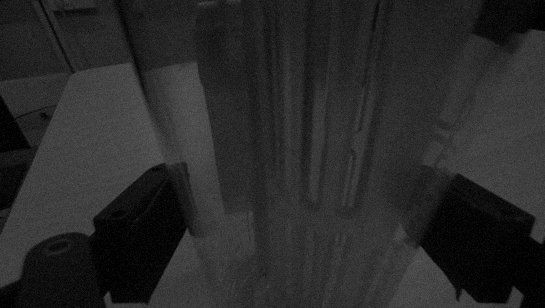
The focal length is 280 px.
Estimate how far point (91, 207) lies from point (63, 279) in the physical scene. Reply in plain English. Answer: My estimate is 16.8 cm.
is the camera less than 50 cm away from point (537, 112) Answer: Yes.
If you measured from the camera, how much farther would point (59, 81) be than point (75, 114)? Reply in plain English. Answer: Roughly 119.8 cm farther from the camera.
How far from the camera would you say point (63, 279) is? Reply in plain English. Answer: The camera is 5.0 cm from point (63, 279).
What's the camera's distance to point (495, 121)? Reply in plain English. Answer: About 27.4 cm.
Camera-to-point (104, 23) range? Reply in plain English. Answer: It's roughly 135.7 cm from the lens.
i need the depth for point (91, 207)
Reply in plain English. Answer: About 19.2 cm.
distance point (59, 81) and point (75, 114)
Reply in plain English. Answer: I'd say 156.0 cm.
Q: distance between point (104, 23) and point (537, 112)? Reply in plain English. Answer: Roughly 164.3 cm.
